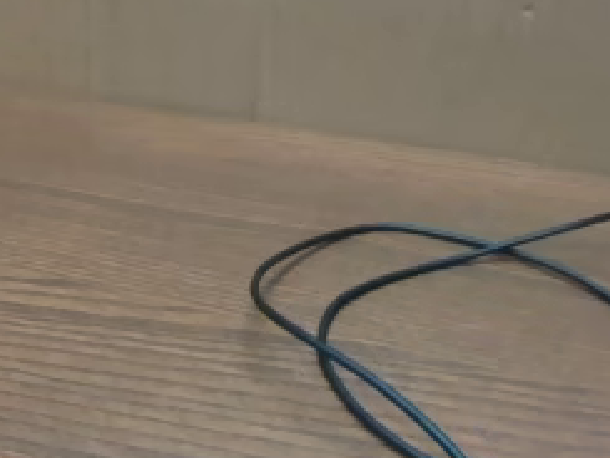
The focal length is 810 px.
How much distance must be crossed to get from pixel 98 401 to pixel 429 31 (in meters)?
0.372

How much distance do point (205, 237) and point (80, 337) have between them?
116 millimetres

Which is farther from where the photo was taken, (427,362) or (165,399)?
(427,362)

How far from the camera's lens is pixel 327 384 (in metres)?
0.391

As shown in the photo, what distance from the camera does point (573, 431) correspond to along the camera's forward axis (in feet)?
1.247

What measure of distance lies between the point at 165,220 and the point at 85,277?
0.254ft

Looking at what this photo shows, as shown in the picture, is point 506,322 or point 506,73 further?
point 506,73

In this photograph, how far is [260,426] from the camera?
363 mm

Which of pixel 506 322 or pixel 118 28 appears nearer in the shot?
pixel 506 322

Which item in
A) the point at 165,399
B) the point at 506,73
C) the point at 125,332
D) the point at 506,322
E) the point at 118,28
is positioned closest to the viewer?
the point at 165,399

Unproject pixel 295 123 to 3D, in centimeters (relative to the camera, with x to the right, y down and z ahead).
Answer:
(-0.9, -8.6, 65.2)

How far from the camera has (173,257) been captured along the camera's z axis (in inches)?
18.61

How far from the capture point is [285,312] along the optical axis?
0.438m

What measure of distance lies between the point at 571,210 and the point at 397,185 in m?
0.118

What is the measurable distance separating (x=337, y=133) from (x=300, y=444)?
1.107 ft

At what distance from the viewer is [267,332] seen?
0.421 meters

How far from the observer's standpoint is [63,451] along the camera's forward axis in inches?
13.37

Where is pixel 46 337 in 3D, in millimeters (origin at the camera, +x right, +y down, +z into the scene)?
(-129, 53, 400)

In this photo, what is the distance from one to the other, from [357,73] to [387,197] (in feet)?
0.395

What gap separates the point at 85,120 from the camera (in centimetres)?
63.1

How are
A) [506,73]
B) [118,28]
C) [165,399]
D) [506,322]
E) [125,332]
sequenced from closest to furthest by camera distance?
[165,399] → [125,332] → [506,322] → [506,73] → [118,28]

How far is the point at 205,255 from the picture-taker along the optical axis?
479 millimetres

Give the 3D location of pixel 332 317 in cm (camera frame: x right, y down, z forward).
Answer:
(1.4, 4.6, 43.4)
